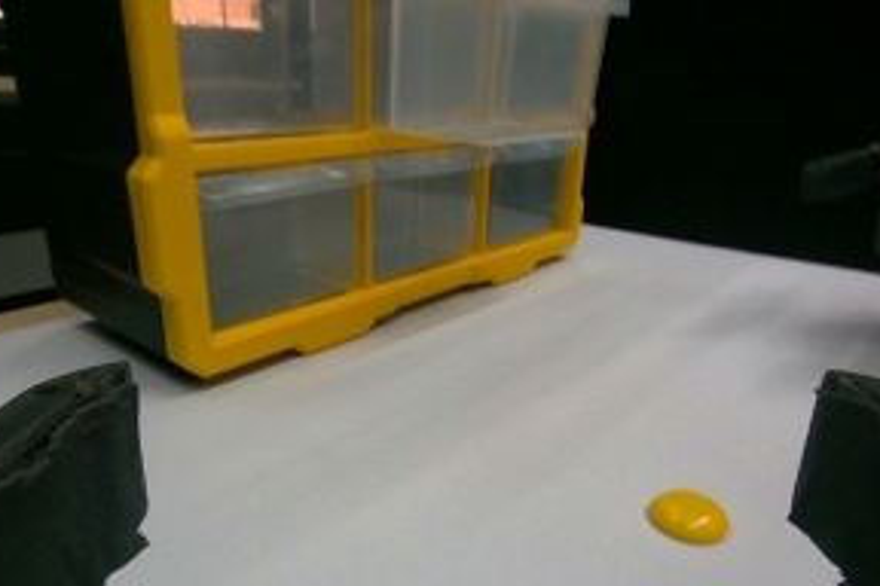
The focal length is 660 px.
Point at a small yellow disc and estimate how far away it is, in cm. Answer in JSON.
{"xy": [682, 511], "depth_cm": 24.9}
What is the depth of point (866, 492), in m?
0.080
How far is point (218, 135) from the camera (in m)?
0.315
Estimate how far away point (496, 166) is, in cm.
48.3
